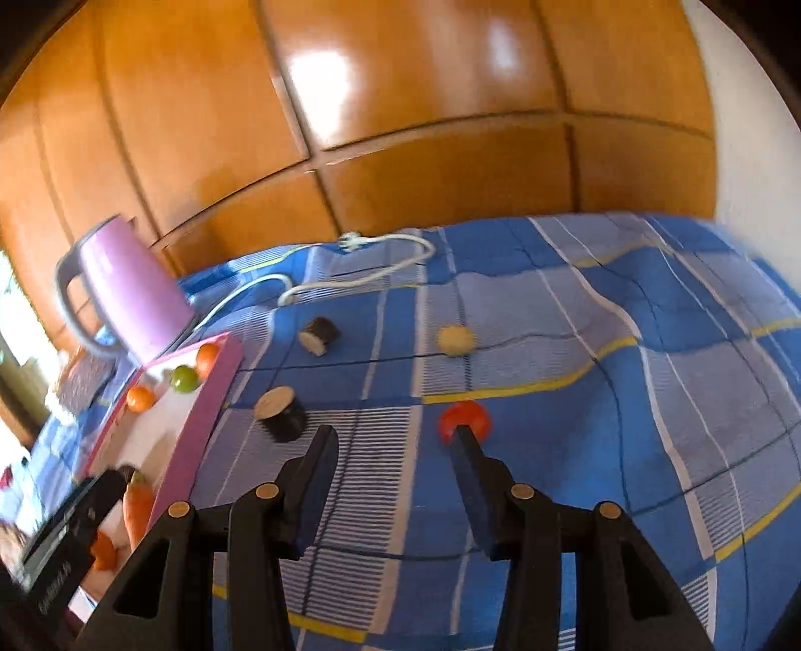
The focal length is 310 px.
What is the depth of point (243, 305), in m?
0.403
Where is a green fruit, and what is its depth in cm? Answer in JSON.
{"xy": [184, 380], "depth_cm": 26.9}
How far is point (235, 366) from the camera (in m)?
0.290
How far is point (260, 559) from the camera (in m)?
0.050
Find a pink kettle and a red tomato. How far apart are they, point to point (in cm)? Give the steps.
Pink kettle: pixel (140, 304), depth: about 33.1 cm
Red tomato: pixel (465, 412), depth: about 16.8 cm
Gap in the image plane: about 42.0 cm
Depth gap = 33.1 - 16.8 = 16.3 cm
Straight-line distance = sqrt(gap in the image plane^2 + depth gap^2) = sqrt(42.0^2 + 16.3^2) = 45.1 cm
